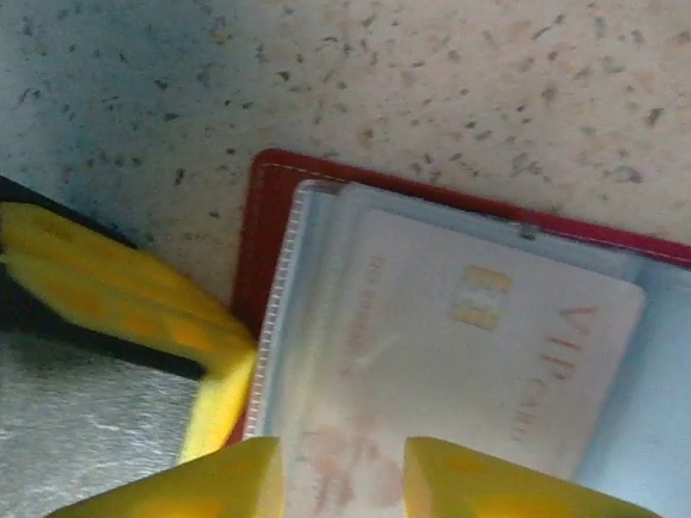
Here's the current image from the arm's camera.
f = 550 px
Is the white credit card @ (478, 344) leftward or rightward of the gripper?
right

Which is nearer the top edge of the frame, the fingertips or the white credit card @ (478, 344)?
the white credit card @ (478, 344)

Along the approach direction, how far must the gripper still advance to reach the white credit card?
21 millimeters

